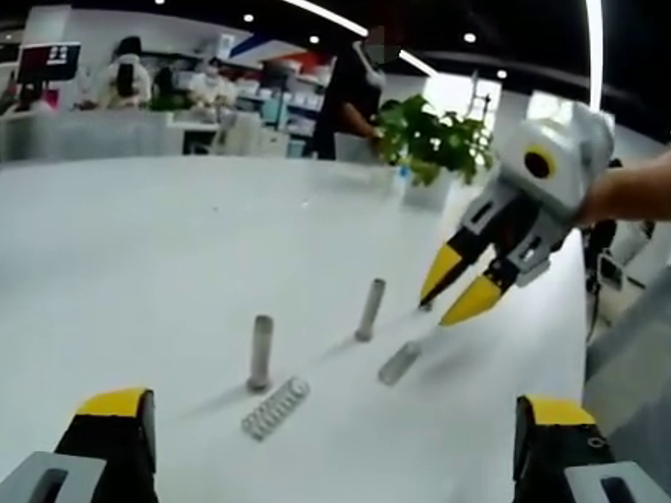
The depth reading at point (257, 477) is 14 centimeters.
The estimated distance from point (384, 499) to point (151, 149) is 113 centimeters.
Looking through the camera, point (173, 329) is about 24 centimeters away.
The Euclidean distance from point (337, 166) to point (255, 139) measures 175 centimeters.
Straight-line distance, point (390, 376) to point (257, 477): 14 centimeters.
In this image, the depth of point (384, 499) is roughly 14 centimeters.
